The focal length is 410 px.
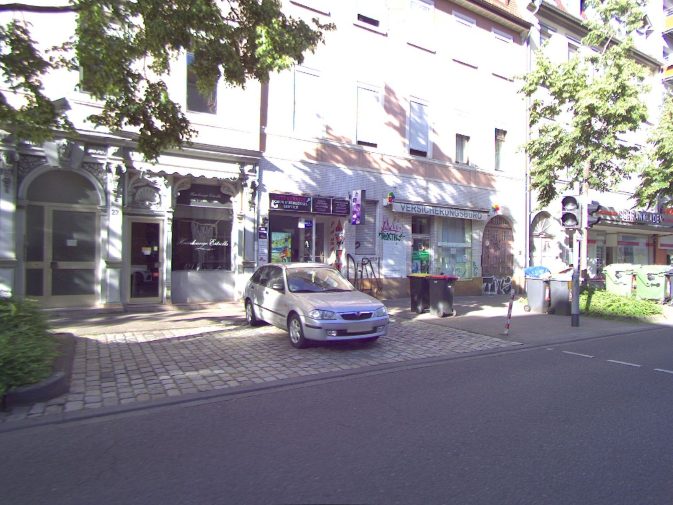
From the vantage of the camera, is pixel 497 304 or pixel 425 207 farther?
pixel 425 207

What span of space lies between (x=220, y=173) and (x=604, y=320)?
11.0 m

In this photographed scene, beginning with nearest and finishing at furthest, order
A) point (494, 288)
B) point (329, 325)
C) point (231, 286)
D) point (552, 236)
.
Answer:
1. point (329, 325)
2. point (231, 286)
3. point (494, 288)
4. point (552, 236)

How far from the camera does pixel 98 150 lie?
10.4 metres

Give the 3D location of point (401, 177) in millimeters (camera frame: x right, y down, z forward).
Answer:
(2453, -2699, 15625)

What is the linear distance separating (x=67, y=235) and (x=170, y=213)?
2.71m

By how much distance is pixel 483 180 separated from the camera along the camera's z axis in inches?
711

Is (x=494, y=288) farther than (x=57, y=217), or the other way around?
(x=494, y=288)

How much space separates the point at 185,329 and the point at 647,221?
2520 cm

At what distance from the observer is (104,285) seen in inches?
408

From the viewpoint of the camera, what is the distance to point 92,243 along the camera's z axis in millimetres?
10532

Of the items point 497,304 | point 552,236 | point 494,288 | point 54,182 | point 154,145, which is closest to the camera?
point 154,145

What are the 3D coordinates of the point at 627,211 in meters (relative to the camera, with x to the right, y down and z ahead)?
(15.16, -2.06, 21.86)

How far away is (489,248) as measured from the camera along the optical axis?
18.7m

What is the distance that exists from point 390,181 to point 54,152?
10.4 meters

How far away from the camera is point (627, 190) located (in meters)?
24.7

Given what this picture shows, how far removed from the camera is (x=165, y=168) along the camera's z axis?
1104 cm

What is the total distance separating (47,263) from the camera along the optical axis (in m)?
10.1

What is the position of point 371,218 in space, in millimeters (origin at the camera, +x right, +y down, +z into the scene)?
(1265, -1181, 15126)

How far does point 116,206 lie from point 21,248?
2.26 metres

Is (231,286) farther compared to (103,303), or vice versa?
(231,286)

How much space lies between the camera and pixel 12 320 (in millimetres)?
5080

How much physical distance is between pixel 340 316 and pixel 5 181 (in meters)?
8.44
